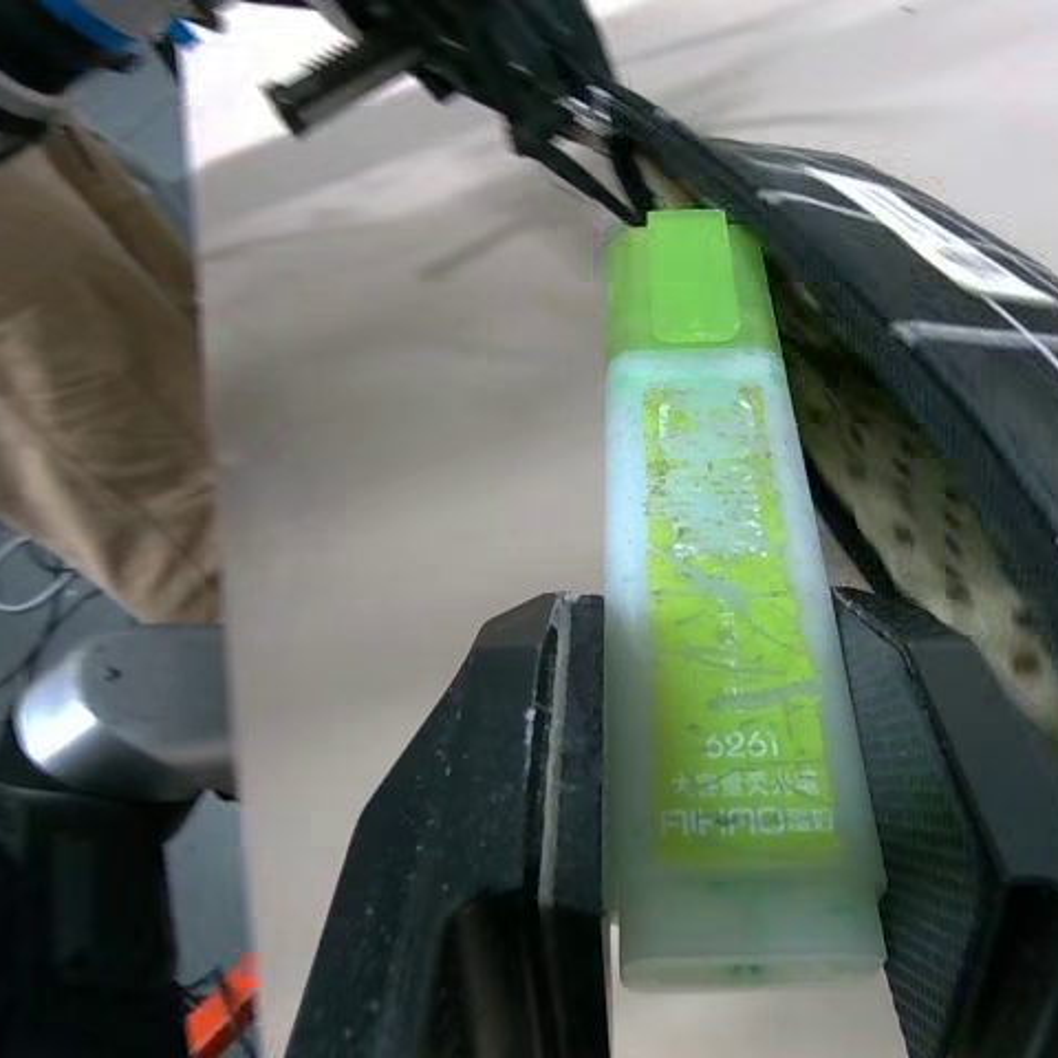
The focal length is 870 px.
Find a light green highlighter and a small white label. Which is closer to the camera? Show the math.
Light green highlighter: pixel (739, 825), depth ≈ 7.2 cm
Small white label: pixel (940, 247), depth ≈ 14.8 cm
Comparison: 7.2 < 14.8
Closer to the camera: light green highlighter
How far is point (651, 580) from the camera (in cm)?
8.9
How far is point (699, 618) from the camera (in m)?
0.085
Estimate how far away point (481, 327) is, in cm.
28.1
